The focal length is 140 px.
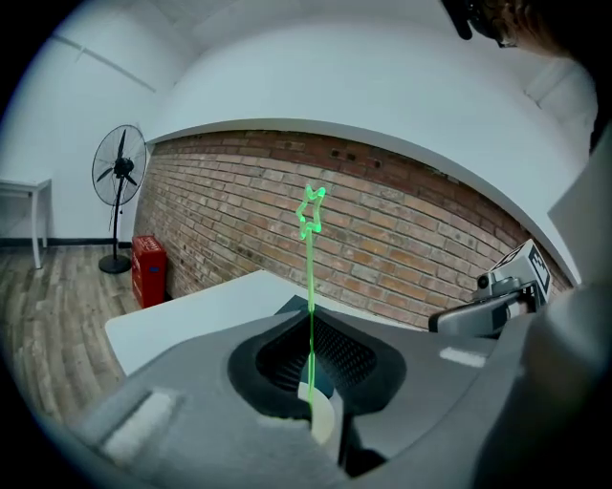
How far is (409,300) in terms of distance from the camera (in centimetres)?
51.6

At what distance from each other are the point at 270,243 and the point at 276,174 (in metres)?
0.337

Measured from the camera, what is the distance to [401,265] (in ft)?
1.733

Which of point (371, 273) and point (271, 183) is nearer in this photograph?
point (371, 273)

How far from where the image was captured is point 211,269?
2.497 feet

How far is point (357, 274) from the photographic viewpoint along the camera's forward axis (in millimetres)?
572

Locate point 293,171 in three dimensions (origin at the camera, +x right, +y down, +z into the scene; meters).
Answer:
(-0.069, -0.331, 0.638)

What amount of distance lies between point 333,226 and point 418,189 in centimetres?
40.7

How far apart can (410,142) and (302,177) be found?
461 mm

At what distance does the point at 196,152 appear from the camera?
823 mm

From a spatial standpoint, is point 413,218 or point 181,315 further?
point 413,218

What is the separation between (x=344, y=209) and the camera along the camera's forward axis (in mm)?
584

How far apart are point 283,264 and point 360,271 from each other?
0.336m

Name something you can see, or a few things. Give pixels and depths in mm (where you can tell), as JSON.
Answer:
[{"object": "stick", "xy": [310, 278]}, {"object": "brick wall", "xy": [410, 239], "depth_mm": 519}, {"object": "standing fan", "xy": [119, 172]}]

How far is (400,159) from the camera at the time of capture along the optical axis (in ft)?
1.712

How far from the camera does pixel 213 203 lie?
2.481 feet

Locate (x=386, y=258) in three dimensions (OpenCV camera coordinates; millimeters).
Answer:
(322, 69, 543)

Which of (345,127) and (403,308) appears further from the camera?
(403,308)
